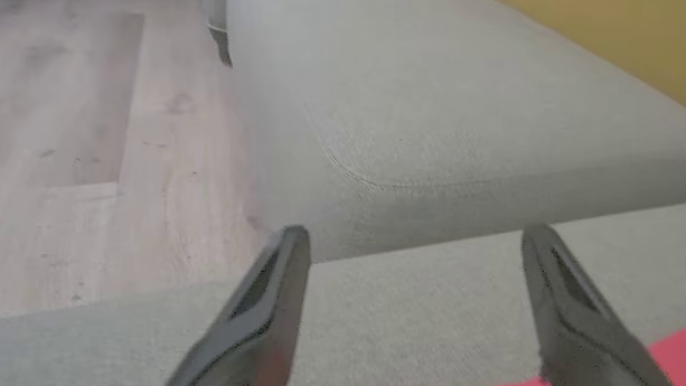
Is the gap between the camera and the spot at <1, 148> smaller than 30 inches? no
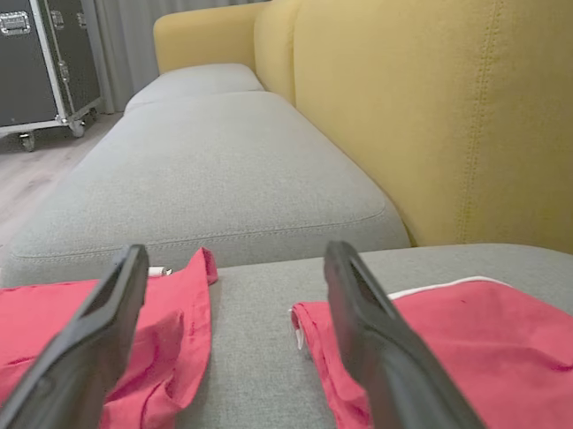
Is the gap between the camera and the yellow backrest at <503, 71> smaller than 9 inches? no
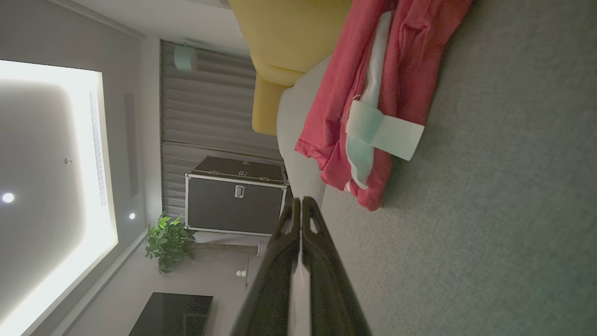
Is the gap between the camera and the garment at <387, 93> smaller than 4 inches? no
